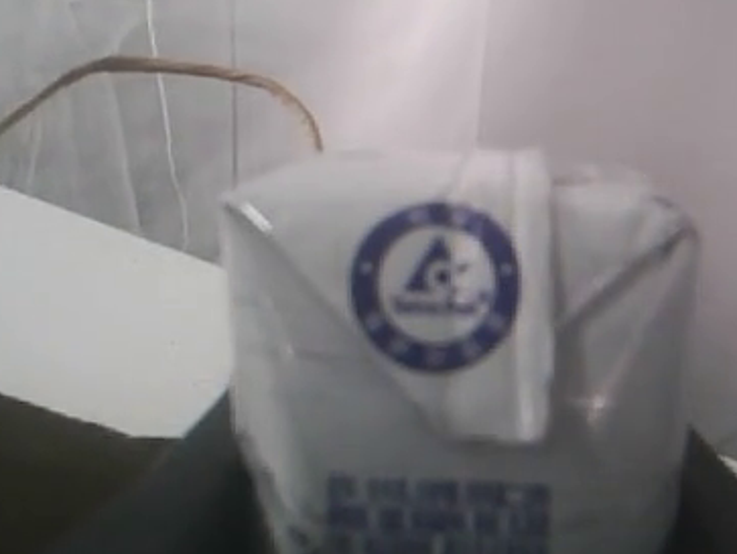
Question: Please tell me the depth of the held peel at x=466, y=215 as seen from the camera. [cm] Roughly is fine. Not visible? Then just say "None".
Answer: None

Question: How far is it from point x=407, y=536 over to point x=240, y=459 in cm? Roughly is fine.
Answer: 2 centimeters

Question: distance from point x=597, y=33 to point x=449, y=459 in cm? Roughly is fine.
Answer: 39 centimeters

